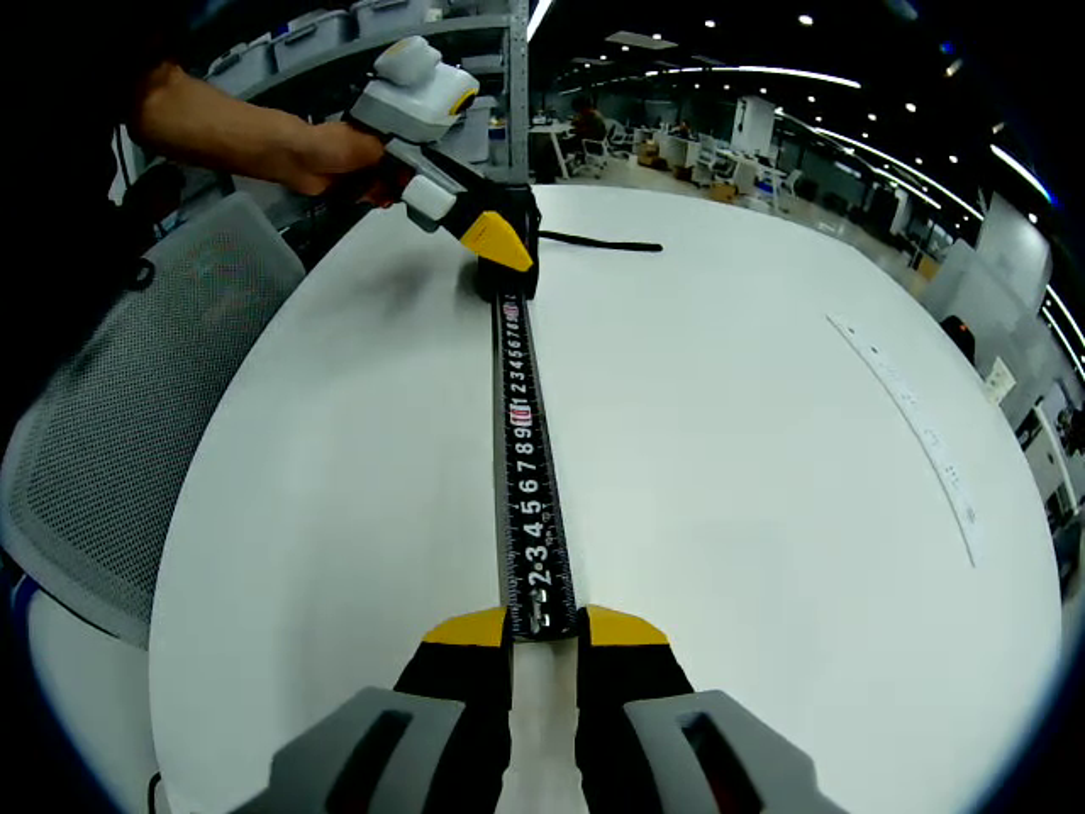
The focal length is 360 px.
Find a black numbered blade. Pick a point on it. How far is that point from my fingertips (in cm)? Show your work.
Where the fingertips would meet: pixel (558, 596), depth ≈ 12.5 cm
Black numbered blade: pixel (539, 594), depth ≈ 11.5 cm
Forward = object depth − fingertip depth = 11.5 − 12.5 = -1.0 cm
Right of the fingertips ≈ -0.7 cm
Down from the fingertips ≈ -0.6 cm
Total distance = √(forward² + right² + down²) = √((-1.0)² + (-0.7)² + (-0.6)²) = 1.4 cm
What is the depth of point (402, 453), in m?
0.175
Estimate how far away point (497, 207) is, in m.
0.223
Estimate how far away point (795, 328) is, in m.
0.268
